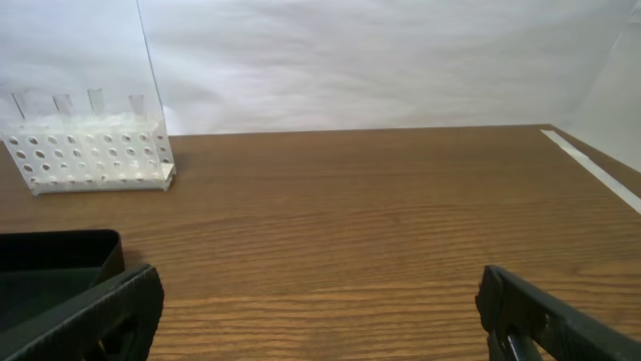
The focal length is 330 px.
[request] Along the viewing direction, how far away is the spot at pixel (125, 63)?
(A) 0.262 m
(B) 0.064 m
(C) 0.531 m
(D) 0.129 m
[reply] (C)
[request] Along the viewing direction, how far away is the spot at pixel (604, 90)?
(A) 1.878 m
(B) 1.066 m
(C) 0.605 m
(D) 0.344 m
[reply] (C)
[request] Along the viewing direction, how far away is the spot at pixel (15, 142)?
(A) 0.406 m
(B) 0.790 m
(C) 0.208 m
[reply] (A)
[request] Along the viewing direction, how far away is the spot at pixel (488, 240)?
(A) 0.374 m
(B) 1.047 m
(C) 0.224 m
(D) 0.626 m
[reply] (A)
